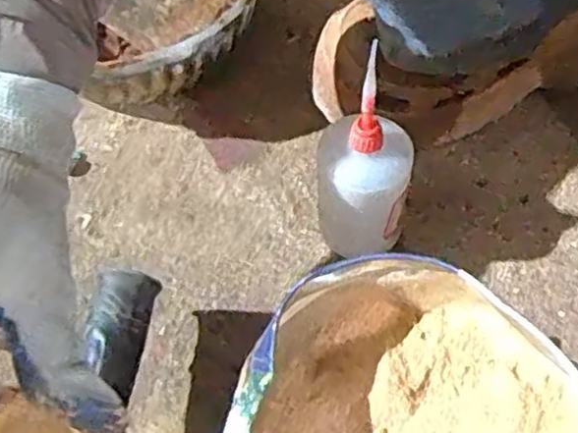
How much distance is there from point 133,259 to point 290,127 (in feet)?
0.463

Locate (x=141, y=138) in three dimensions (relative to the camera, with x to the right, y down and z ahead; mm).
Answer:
(-102, -55, 505)

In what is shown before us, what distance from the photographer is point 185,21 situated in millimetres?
538

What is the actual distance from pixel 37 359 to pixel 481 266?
267 mm

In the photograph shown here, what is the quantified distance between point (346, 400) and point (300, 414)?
2.1 centimetres

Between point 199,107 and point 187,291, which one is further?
point 199,107

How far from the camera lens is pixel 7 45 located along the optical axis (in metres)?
0.301

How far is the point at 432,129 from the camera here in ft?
1.534

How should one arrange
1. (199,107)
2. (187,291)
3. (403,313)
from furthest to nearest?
1. (199,107)
2. (187,291)
3. (403,313)

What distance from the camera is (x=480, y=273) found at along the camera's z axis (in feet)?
1.439

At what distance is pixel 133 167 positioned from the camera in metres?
0.495

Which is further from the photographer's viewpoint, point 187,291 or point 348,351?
point 187,291

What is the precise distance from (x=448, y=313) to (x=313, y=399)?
0.230ft

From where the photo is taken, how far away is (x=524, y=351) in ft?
0.962

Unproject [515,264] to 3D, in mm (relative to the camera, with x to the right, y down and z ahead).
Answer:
(143, 30, 438)

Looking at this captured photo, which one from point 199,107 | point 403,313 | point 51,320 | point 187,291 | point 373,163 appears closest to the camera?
point 51,320

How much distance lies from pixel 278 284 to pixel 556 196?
0.194 metres

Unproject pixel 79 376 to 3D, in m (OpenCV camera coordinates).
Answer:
(-0.080, 0.061, 0.290)

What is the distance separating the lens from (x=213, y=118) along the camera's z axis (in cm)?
50.7

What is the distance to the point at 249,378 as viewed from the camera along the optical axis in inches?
11.24

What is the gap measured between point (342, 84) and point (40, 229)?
8.89 inches

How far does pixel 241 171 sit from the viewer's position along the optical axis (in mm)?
487

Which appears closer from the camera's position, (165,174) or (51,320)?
(51,320)
